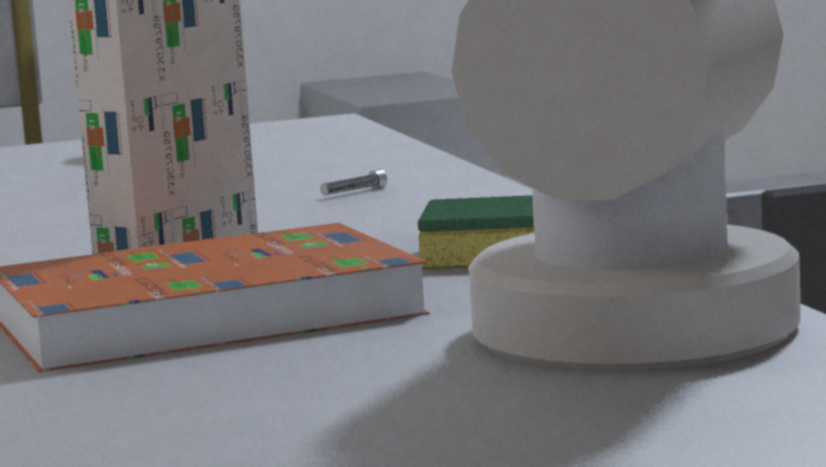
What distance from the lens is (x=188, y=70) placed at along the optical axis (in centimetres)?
98.6

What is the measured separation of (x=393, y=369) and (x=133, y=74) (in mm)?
247

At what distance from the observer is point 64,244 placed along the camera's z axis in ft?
3.67

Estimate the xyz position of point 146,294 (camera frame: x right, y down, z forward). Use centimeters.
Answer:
(-11.6, 2.6, 84.8)

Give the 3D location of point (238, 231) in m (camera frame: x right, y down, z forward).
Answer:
(-0.092, -0.001, 1.023)

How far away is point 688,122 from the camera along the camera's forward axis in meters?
0.74

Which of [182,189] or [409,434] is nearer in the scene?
[409,434]

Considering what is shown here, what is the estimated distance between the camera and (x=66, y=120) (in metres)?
4.64

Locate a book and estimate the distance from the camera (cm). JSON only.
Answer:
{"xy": [205, 294], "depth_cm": 84.7}

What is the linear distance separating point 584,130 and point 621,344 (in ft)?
0.28

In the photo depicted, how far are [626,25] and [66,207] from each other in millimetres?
590

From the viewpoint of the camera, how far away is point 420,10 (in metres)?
4.84

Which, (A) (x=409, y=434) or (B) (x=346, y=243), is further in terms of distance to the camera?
(B) (x=346, y=243)

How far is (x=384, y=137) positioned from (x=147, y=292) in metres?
0.65

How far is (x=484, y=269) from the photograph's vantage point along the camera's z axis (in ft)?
2.65

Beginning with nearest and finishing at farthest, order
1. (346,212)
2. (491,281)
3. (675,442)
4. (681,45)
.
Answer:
(675,442)
(681,45)
(491,281)
(346,212)

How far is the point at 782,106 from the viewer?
5.17 metres

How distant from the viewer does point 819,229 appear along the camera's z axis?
2.29m
